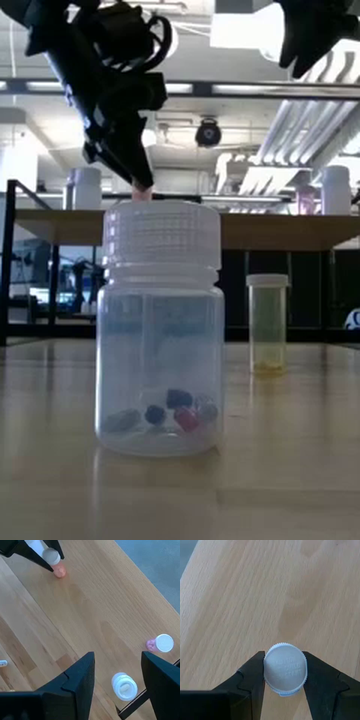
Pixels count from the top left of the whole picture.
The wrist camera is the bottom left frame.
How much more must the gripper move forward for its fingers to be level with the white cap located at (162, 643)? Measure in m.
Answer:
0.119 m.
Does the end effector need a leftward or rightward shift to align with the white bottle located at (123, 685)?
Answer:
Right.
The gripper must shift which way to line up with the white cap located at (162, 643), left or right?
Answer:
Right.
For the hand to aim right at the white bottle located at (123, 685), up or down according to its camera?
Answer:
Down.
